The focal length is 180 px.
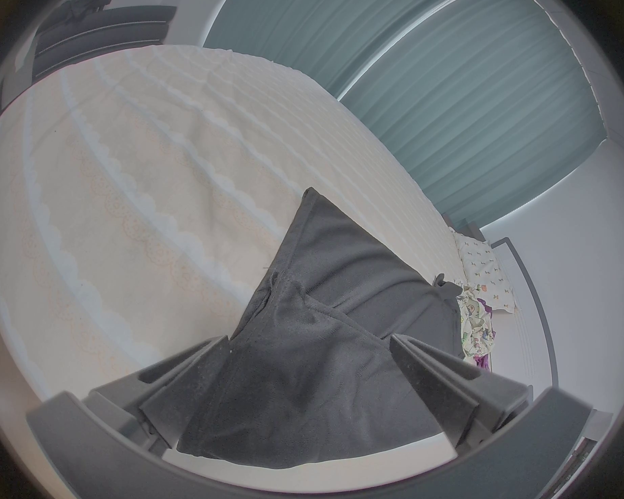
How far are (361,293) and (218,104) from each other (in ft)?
1.152

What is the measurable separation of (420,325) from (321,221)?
25.5cm

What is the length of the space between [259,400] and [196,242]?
123 mm

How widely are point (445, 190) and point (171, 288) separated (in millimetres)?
1901

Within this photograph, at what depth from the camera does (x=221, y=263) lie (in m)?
0.127

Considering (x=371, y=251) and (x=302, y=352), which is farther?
(x=371, y=251)

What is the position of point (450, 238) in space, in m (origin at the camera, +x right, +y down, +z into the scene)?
(0.964, -0.078, 1.039)

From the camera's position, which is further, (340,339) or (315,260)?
(315,260)

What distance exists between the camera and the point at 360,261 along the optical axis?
23.0 centimetres

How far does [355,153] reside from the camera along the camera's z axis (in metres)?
0.473

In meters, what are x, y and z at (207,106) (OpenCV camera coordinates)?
(-0.155, -0.216, 0.194)

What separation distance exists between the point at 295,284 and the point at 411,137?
1.602 m

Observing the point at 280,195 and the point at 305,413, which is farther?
the point at 280,195

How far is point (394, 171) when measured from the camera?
2.429 ft

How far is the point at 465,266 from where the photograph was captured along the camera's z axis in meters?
0.967

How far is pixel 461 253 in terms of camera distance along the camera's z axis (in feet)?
3.456

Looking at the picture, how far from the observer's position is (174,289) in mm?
98

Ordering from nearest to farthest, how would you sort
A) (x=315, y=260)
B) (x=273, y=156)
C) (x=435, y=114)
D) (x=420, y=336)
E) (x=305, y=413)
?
(x=305, y=413)
(x=315, y=260)
(x=273, y=156)
(x=420, y=336)
(x=435, y=114)

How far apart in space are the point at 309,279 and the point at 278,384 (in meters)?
0.094

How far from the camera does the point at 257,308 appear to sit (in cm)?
12.5

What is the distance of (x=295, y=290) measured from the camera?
0.152m

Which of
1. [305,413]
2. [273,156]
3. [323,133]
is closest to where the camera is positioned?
[305,413]

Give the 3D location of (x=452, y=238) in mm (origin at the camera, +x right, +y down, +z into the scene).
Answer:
(1041, -83, 1099)
